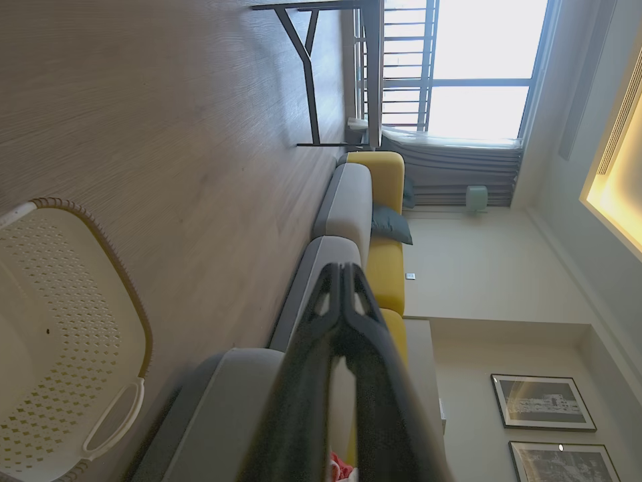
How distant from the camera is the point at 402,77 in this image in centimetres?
340.3

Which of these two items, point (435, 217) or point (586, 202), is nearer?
point (586, 202)

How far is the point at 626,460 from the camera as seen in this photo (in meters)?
1.735

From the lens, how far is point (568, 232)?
2876 millimetres

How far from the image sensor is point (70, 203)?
1.282ft

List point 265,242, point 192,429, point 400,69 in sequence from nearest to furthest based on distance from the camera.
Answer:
point 192,429
point 265,242
point 400,69

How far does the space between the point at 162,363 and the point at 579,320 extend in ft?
9.116

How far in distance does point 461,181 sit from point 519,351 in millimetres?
1990

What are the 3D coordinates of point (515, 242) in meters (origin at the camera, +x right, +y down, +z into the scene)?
(1.963, 0.017, 3.145)

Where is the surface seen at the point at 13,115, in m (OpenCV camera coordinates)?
(-0.427, -0.174, 0.467)

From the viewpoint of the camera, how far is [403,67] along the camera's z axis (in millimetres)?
3341

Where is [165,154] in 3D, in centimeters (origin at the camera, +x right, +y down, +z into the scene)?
(-35.8, -19.9, 77.7)

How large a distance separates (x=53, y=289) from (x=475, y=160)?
380.4 centimetres

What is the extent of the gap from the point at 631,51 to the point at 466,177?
180.0 centimetres

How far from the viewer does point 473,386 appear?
2.266 m

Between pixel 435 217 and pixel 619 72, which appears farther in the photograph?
pixel 435 217

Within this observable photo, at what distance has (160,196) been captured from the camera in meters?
0.768

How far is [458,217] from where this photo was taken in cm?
366.2

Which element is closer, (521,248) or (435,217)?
(521,248)

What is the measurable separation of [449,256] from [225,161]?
8.546ft

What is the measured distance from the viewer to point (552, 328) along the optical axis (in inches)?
91.74

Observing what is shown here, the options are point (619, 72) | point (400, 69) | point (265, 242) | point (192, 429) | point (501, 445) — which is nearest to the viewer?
point (192, 429)

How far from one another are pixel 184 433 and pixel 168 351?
203 millimetres
